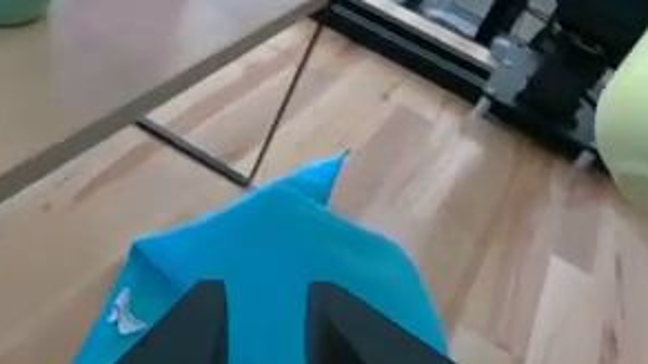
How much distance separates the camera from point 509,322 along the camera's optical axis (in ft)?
1.595

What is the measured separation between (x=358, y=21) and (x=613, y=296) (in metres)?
0.380

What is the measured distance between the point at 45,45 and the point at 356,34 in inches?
22.50

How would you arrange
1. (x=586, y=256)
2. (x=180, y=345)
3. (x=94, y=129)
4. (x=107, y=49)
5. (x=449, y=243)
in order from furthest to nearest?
(x=586, y=256) > (x=449, y=243) > (x=107, y=49) > (x=94, y=129) > (x=180, y=345)

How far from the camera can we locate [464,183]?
0.619 meters

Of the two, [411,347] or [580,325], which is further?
[580,325]

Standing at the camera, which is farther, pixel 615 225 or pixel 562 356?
pixel 615 225

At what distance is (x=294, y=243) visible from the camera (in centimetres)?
36.7

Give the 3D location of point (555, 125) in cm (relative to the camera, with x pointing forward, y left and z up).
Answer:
(74.8, -22.3, 5.5)

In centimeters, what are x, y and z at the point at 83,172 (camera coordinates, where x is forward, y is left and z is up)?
(43.1, 15.0, 0.6)

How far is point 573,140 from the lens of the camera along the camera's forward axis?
0.738m

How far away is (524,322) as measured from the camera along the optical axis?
0.494 m

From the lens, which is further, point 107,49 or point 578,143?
point 578,143

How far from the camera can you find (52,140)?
7.91 inches

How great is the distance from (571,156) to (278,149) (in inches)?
13.30

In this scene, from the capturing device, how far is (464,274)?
512 millimetres

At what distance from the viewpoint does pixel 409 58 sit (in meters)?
0.779

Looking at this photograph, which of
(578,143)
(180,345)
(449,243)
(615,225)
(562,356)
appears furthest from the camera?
(578,143)

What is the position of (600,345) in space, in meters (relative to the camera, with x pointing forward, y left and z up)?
(0.507, -0.180, -0.109)

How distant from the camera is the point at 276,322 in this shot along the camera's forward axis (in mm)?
353

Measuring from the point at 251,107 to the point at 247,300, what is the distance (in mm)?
253

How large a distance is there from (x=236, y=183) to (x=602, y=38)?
1.341 feet

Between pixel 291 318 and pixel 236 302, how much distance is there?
2.9 cm
